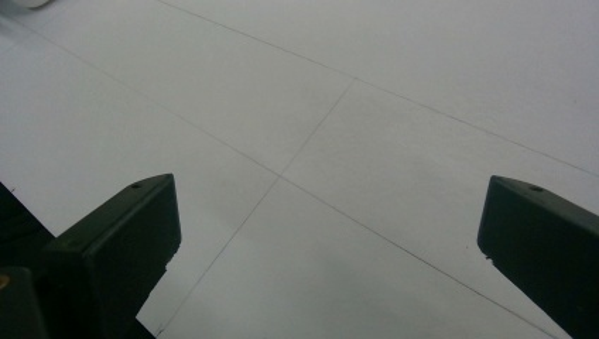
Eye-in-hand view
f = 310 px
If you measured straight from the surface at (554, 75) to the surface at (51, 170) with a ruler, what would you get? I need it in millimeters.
356 millimeters

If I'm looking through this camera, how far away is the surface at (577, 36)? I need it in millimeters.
217 millimeters

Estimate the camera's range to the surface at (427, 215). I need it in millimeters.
172 millimeters

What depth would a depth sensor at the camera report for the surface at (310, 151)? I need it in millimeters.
201 millimeters

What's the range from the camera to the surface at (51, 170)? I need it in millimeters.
220 millimeters

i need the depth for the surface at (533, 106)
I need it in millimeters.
195 millimeters

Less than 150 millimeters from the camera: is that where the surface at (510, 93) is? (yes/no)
no

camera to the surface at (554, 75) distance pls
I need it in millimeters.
204 millimeters

